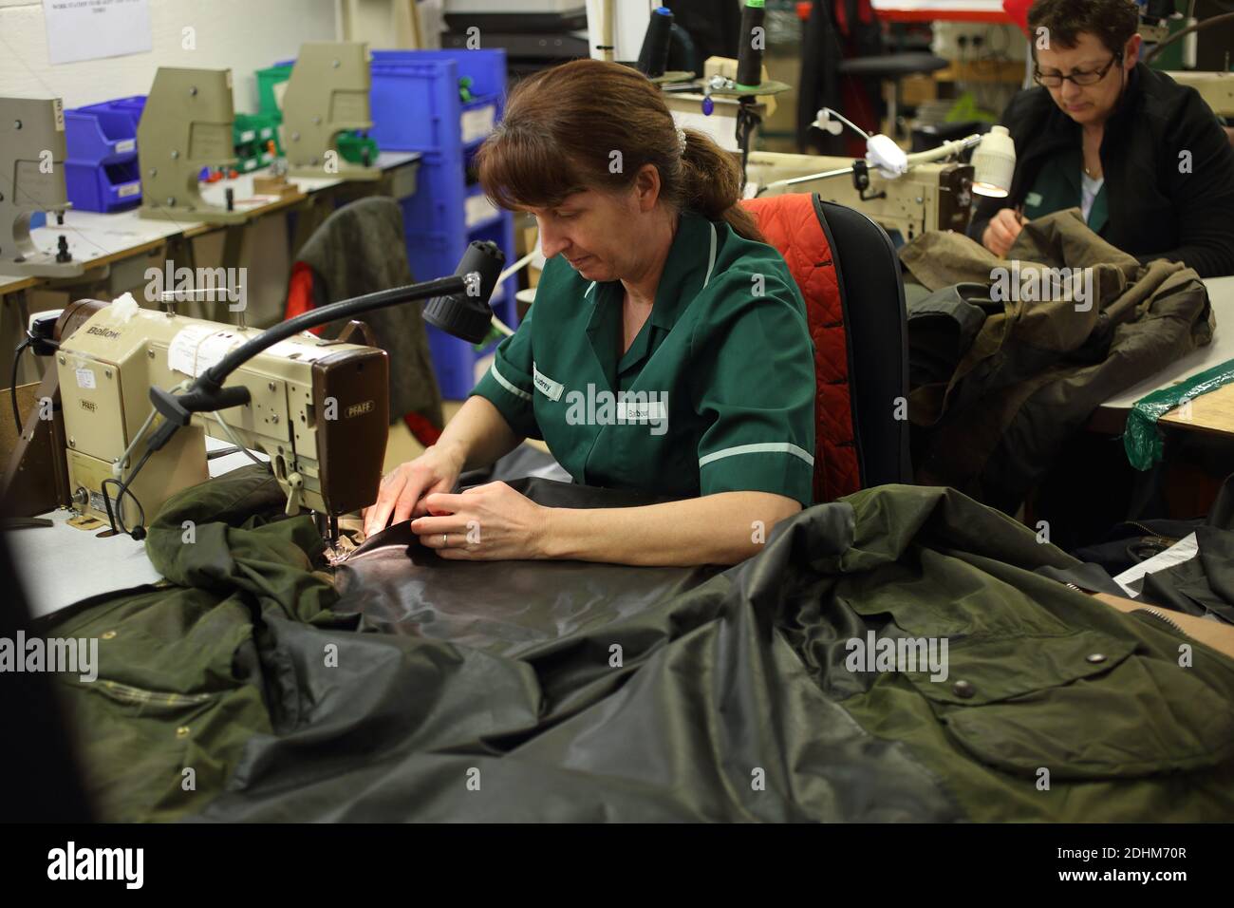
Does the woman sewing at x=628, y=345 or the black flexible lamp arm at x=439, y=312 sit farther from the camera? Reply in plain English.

Farther: the woman sewing

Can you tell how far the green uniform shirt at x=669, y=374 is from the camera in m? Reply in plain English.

That's 1.9 metres.

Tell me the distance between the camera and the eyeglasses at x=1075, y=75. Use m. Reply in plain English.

Its depth is about 2.7 metres.

